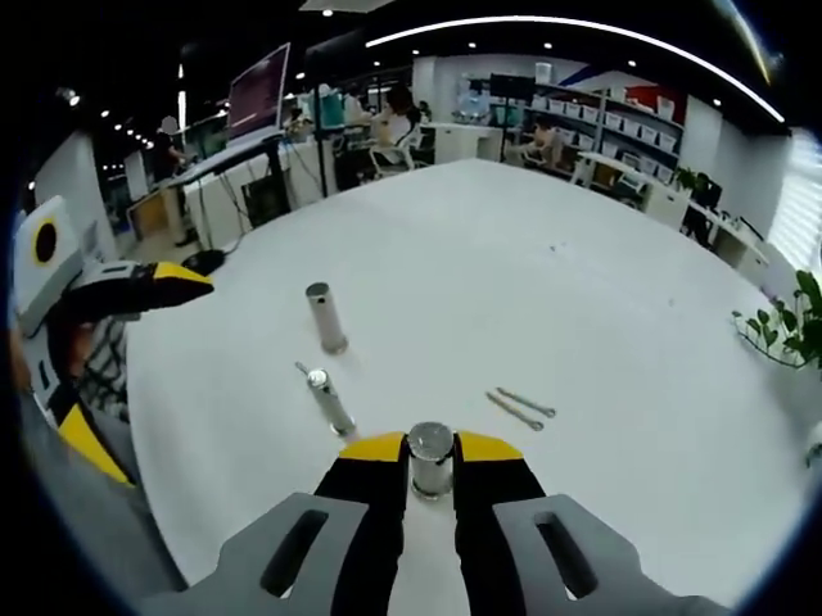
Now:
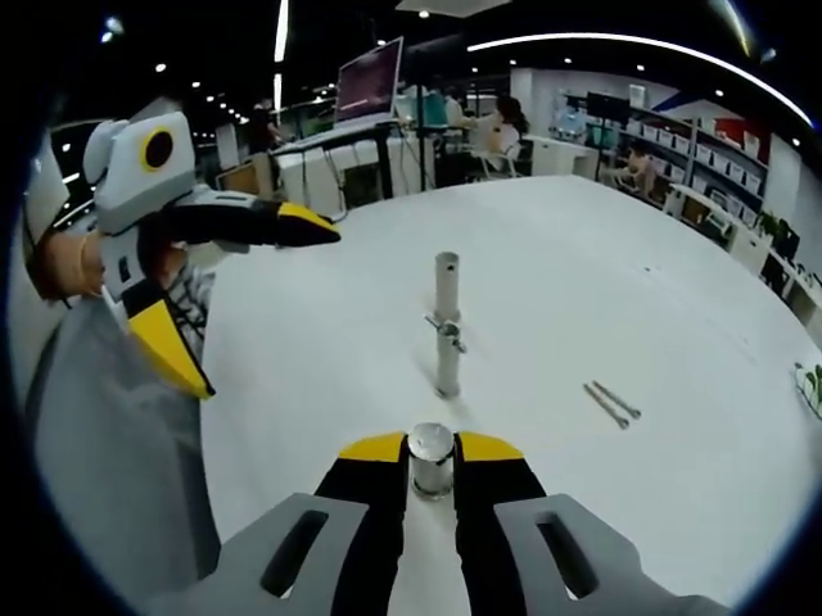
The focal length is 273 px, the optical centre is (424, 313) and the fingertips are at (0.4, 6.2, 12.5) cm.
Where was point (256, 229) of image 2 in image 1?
[140, 296]
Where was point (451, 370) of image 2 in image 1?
[337, 410]
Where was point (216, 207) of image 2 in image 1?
[103, 282]
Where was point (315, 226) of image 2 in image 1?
[189, 282]
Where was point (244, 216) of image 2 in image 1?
[127, 287]
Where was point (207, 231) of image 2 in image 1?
[102, 307]
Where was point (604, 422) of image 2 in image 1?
[514, 427]
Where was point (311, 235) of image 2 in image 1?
[189, 290]
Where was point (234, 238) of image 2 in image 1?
[125, 309]
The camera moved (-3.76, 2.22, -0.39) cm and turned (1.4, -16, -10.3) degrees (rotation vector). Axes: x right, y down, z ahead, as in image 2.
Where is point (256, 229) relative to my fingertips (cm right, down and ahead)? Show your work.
Same point in image 1: (140, 296)
Lens distortion: too large to triangulate
Estimated depth ≈ 14.9 cm
Right of the camera ≈ -11.1 cm
Down from the camera ≈ -5.6 cm
From the fingertips = (right, down, depth) − fingertips = (-11.1, -5.6, 14.9) − (0.4, 6.2, 12.5) = (-11.5, -11.8, 2.4) cm
Between the fingers? no
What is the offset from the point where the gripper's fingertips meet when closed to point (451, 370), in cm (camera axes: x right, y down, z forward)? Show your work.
Same point in image 1: (337, 410)
Lens distortion: too large to triangulate
Estimated depth ≈ 17.0 cm
Right of the camera = (x − centre x) × depth ÷ focal length = (451 − 424) × 17.0 ÷ 273 = 1.7 cm
Down from the camera = (y − centre y) × depth ÷ focal length = (370 − 313) × 17.0 ÷ 273 = 3.5 cm
From the fingertips = (right, down, depth) − fingertips = (1.7, 3.5, 17.0) − (0.4, 6.2, 12.5) = (1.3, -2.7, 4.5) cm
Between the fingers? no
